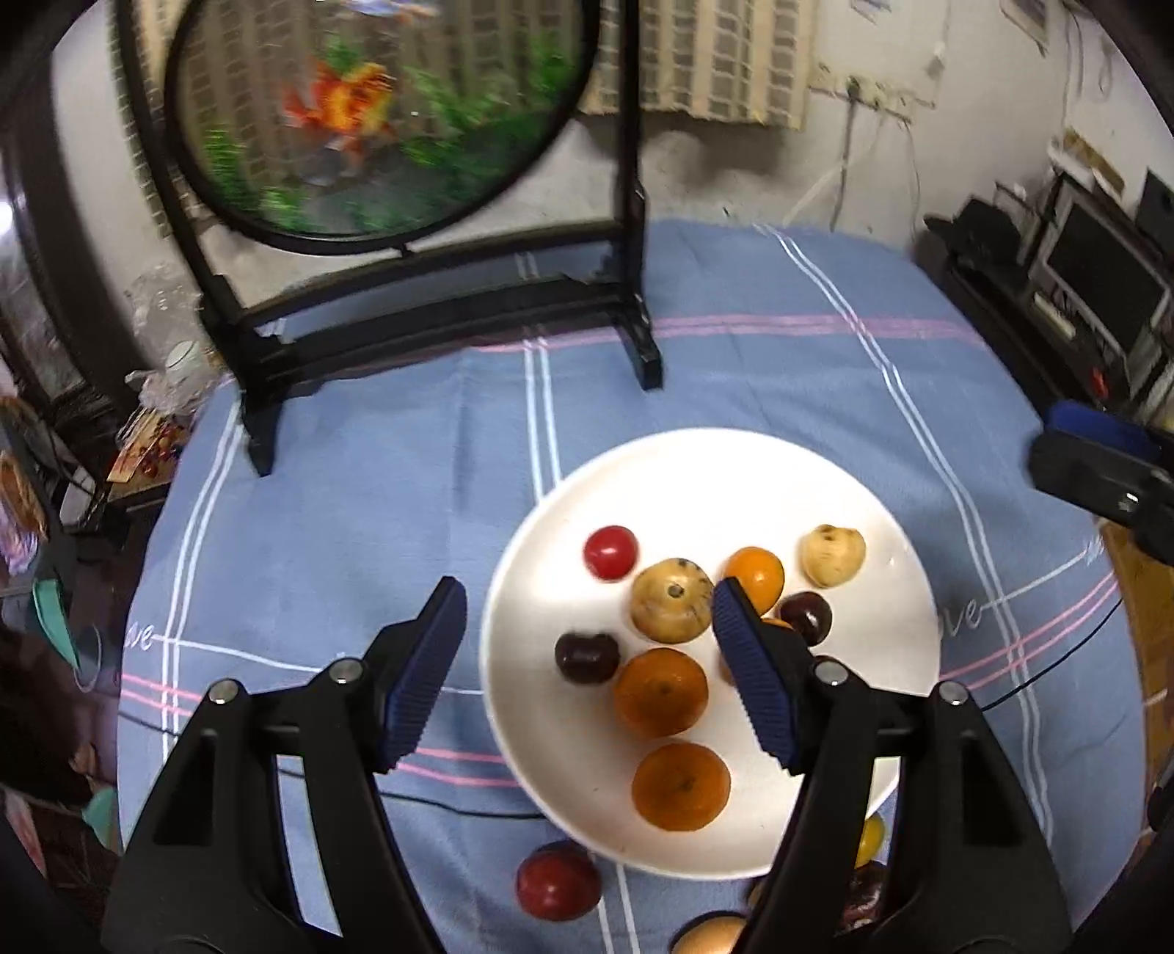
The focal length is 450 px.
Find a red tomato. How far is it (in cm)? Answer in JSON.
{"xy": [612, 553], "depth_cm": 23.4}
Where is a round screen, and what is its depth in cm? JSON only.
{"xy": [366, 117], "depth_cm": 19.5}
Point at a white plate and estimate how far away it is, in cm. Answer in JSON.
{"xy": [704, 468], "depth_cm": 27.3}
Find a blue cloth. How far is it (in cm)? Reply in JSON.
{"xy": [366, 514], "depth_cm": 28.2}
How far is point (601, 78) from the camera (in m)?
0.58
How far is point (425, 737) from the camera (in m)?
0.20
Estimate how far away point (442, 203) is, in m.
0.26
